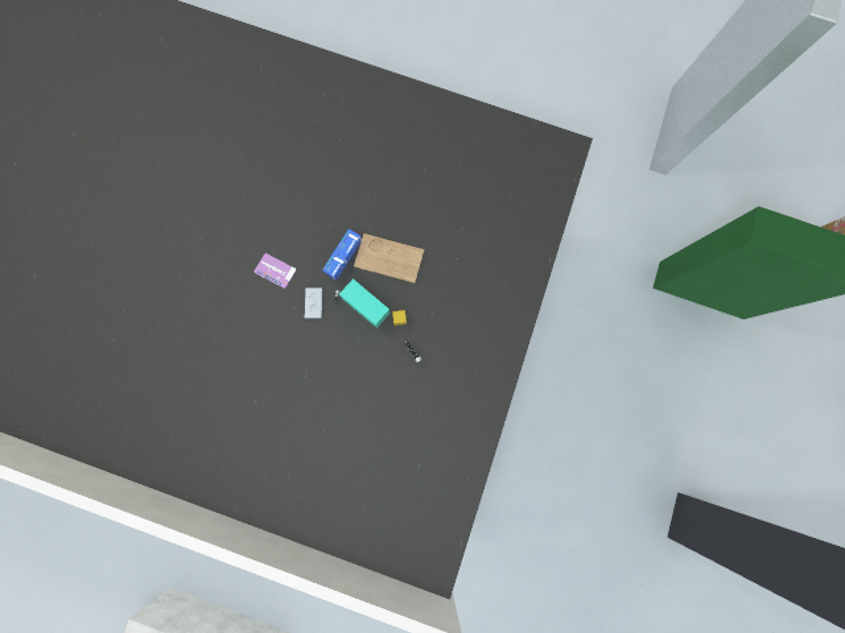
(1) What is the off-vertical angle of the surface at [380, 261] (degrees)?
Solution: 89
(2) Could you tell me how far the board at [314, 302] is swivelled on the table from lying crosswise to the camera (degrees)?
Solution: 90
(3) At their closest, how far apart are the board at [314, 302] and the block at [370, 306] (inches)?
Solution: 1.8
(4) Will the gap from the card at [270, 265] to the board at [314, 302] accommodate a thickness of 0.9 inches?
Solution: yes
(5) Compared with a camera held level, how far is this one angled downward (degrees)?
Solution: 79
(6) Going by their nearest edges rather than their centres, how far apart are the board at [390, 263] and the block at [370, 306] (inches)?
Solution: 1.5
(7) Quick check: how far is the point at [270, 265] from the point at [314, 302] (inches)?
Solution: 5.7
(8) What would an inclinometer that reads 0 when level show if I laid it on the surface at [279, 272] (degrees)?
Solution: 0
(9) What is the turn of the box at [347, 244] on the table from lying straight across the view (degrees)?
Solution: 60
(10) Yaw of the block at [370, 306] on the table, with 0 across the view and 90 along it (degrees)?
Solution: 40
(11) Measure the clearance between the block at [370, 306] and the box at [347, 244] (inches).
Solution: 1.6
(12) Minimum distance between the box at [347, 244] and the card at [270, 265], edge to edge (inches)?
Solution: 2.7
